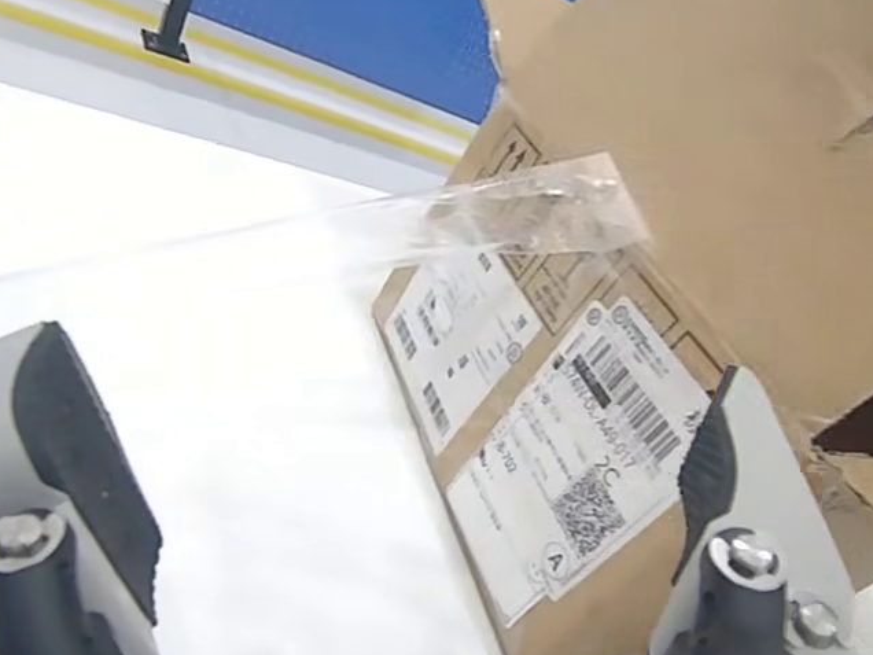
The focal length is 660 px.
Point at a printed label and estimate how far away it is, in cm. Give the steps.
Position in the image: (581, 463)
Opposite edges: (517, 403), (634, 536)
Apparent size = √((634 − 517)² + (536 − 403)²) = 177 px
True size ≈ 7.5 cm
Distance = focal length × true size / apparent size = 660 × 7.5 / 177 = 28.0 cm
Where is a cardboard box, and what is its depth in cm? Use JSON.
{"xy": [721, 55], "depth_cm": 25.0}
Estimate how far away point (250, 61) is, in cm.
224.0
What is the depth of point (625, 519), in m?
0.239
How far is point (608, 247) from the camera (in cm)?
25.7
